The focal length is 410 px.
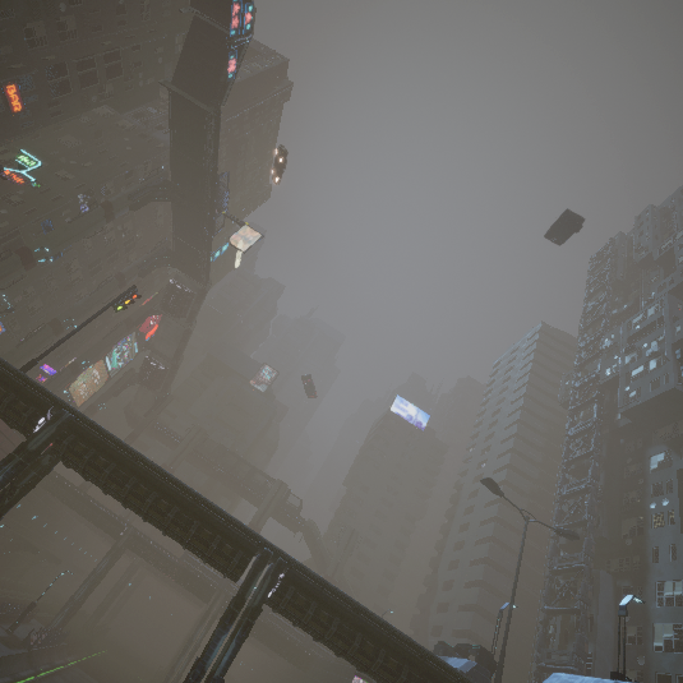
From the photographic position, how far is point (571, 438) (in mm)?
49200

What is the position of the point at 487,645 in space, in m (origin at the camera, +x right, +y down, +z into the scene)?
(17.54, 36.86, 50.48)

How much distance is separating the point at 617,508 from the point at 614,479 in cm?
306

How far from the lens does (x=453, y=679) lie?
21.9 m

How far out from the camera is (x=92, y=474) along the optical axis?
2096 cm

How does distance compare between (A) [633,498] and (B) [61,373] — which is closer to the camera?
(A) [633,498]

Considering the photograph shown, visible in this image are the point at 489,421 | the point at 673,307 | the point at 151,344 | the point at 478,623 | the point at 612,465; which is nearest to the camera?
the point at 612,465

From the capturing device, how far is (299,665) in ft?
156

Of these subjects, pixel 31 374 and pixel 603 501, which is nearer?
pixel 603 501

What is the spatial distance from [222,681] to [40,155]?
173 ft

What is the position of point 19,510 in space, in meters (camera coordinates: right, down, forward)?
(-39.57, 20.66, 49.06)

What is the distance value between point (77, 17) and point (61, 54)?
3543 millimetres

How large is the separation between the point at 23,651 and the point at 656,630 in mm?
48864

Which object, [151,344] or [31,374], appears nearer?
[31,374]

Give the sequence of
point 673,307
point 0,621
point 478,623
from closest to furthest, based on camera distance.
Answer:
point 0,621, point 673,307, point 478,623

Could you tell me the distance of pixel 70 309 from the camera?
43950 millimetres

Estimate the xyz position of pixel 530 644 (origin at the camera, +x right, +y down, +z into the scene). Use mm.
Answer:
(23501, 37819, 52180)

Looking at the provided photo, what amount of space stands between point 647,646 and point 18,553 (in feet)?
234

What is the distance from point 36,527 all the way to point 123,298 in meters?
47.0

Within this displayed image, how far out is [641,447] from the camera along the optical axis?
42130 millimetres

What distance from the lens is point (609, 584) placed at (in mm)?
35630

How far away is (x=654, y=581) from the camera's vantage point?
1298 inches

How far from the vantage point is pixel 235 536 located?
2082 centimetres
